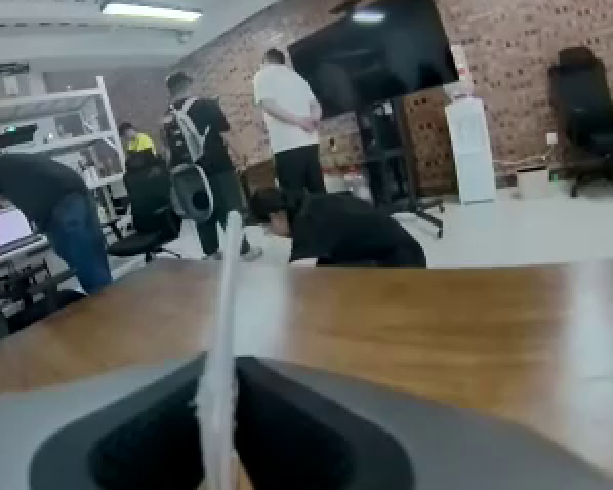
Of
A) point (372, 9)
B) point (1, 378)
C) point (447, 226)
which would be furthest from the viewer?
point (447, 226)

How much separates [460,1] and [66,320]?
11.084 ft

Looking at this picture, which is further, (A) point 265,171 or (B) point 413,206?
(A) point 265,171

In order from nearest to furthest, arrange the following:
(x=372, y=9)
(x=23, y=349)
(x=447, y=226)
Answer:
(x=23, y=349) → (x=372, y=9) → (x=447, y=226)

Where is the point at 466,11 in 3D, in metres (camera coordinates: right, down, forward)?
(1.519, -1.918, 2.209)

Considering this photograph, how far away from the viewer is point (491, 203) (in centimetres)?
245.7

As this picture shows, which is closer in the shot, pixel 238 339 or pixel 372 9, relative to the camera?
pixel 238 339

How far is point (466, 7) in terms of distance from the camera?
2194 millimetres

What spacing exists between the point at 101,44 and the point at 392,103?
3.243 m

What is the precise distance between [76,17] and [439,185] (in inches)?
155.50

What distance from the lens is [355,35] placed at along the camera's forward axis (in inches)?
77.97

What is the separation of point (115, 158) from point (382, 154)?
2.532 metres

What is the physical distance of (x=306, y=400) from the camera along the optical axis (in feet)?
0.278

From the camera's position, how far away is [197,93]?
3.709 meters

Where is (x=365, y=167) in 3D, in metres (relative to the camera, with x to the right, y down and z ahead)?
(0.564, -0.702, 2.853)

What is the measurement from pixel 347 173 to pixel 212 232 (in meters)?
1.384

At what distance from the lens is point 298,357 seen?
334 mm

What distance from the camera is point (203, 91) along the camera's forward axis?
11.979ft

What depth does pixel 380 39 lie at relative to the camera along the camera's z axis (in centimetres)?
191.3

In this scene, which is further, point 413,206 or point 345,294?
point 413,206

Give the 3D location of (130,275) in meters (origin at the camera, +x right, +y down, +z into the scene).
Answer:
(-0.416, 0.087, 0.671)

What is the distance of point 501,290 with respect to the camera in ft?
1.157

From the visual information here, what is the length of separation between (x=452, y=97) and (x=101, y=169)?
11.084ft
